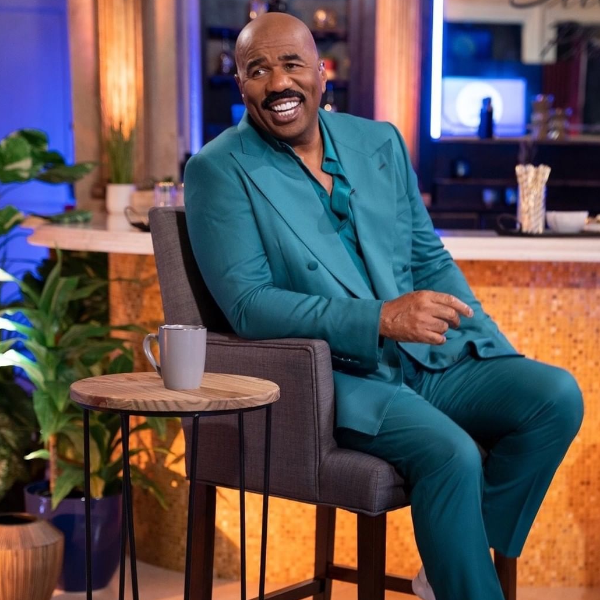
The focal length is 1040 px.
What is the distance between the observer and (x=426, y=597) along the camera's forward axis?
225cm

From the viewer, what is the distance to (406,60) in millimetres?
6983

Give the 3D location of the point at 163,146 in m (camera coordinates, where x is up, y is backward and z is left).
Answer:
(0.99, -6.70, 0.88)

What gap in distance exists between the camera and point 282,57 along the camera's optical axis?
7.35 feet

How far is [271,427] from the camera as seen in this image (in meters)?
2.09

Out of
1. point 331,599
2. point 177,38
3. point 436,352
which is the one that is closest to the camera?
point 436,352

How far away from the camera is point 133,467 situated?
318cm

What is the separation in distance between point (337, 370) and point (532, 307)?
3.50 feet

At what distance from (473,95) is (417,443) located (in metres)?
6.06

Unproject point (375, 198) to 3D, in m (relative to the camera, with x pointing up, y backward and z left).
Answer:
(0.23, -2.33, -0.17)

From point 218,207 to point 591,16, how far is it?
6.34 meters

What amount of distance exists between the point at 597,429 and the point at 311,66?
1485 mm

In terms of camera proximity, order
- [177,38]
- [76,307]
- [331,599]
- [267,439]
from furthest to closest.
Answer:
[177,38]
[76,307]
[331,599]
[267,439]

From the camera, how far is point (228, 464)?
2.14 metres

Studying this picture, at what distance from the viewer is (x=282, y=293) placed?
2.11 meters

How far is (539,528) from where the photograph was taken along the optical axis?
3.11 m

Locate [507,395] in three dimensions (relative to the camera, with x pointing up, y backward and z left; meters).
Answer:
(-0.20, -2.15, -0.43)

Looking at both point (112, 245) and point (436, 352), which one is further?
point (112, 245)

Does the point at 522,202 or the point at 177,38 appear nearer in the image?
the point at 522,202

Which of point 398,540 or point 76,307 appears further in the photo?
point 76,307

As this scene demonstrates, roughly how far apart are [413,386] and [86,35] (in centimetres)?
495

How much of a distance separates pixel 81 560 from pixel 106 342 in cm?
66

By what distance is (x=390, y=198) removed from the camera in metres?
2.36
